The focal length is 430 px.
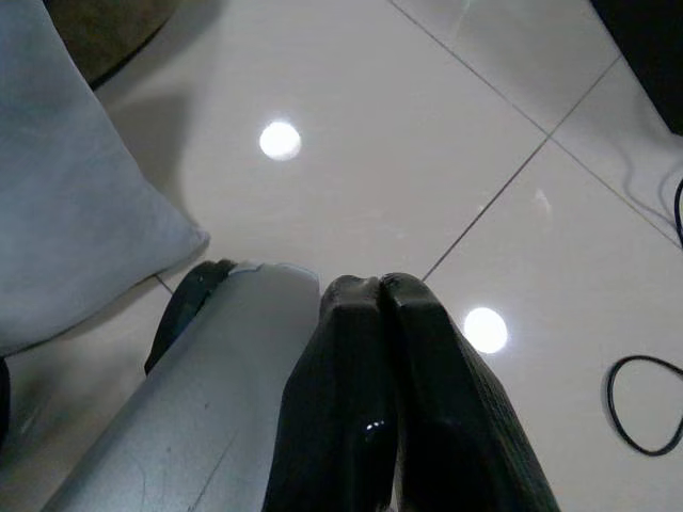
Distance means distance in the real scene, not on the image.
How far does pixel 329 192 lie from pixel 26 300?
1.205 ft

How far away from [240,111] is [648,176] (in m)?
0.666

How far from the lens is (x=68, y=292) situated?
414 millimetres

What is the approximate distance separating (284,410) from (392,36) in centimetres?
75.6

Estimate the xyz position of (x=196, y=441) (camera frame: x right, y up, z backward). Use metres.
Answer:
(-0.035, -0.045, -0.104)

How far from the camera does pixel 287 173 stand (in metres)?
0.605

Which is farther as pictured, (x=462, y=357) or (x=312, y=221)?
(x=312, y=221)

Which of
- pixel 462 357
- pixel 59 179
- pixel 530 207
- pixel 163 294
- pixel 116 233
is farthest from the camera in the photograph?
pixel 530 207

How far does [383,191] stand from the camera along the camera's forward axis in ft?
2.042

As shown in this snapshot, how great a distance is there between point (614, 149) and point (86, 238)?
0.778m

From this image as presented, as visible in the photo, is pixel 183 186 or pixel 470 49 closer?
pixel 183 186

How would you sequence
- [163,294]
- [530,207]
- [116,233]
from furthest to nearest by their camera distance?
[530,207] > [163,294] > [116,233]

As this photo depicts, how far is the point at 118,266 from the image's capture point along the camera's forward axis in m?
0.440

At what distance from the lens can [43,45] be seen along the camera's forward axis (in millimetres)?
304

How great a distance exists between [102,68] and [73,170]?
0.906ft

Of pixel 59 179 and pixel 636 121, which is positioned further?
pixel 636 121

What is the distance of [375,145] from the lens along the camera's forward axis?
0.642m

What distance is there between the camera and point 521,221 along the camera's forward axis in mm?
651

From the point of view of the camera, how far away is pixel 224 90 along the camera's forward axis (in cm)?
62.6

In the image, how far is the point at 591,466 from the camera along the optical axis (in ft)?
1.859

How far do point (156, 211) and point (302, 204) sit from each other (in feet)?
0.659

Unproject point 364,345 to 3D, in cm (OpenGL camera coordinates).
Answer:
(0.4, -1.4, -6.5)

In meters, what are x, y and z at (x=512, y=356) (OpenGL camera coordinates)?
(0.234, -0.141, -0.589)
